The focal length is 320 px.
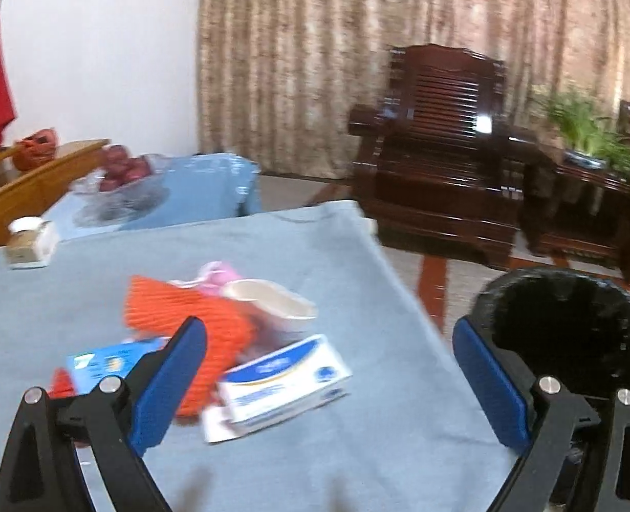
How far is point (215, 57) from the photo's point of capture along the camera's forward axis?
2076 millimetres

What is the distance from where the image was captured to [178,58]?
1920mm

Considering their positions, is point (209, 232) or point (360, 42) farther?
point (360, 42)

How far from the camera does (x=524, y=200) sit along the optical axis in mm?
1583

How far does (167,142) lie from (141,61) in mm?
675

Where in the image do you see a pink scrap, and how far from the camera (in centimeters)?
[218, 271], 33.4 centimeters

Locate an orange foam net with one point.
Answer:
(185, 314)

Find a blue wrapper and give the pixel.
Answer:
(110, 358)

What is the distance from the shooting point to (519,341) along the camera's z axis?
0.401 m

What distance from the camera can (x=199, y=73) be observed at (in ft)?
7.163

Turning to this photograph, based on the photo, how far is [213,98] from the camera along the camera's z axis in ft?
7.400

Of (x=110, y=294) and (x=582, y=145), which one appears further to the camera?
(x=582, y=145)

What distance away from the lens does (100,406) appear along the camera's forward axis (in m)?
0.057

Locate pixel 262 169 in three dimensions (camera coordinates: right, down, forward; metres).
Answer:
(-0.425, -0.686, 2.422)

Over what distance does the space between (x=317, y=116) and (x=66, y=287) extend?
204.6cm

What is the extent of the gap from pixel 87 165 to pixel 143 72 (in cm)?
99.2

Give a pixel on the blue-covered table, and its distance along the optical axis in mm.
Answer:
(318, 473), 208 mm

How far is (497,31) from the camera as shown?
4.388 ft

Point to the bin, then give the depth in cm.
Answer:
(578, 340), 35.8 cm

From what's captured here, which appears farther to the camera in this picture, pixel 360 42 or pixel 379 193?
pixel 360 42

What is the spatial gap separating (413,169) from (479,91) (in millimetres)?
745

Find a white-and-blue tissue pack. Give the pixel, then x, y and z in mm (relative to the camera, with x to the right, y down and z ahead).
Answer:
[284,379], at (-26, 104, 252)

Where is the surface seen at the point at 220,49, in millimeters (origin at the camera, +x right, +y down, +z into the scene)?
(-780, -1615, 2031)
